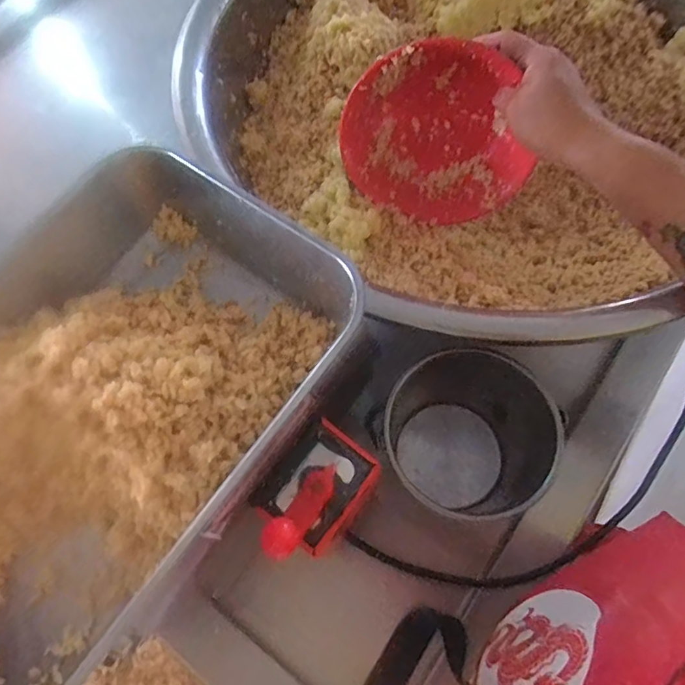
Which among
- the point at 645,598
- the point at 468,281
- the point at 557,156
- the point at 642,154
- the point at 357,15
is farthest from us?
the point at 357,15

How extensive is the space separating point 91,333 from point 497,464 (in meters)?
0.396

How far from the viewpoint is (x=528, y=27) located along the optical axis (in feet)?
1.925

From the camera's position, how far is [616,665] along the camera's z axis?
0.261 m

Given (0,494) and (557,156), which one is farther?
(557,156)

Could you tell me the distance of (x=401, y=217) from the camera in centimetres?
51.4

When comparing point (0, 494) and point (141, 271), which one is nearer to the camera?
point (0, 494)

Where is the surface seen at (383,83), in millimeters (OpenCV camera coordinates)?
(34, -221, 438)

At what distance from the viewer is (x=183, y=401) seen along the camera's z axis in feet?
0.958

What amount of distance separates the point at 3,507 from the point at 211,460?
0.130 metres

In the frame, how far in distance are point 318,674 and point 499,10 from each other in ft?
2.298

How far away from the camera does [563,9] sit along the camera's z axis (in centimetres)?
59.4

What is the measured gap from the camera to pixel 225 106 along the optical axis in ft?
1.837

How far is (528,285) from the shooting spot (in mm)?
507

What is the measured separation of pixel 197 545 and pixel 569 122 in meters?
0.393

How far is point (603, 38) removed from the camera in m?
0.594

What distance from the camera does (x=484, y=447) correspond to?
20.93 inches

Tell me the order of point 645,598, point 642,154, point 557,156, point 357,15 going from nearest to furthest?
point 645,598 → point 642,154 → point 557,156 → point 357,15

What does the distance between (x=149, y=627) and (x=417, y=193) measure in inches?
16.87

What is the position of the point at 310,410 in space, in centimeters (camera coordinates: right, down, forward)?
(-2.4, 4.7, 37.1)

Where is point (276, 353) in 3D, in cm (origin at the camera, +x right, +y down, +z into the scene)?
(-4.3, 0.7, 33.4)

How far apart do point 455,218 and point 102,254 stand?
32.9cm
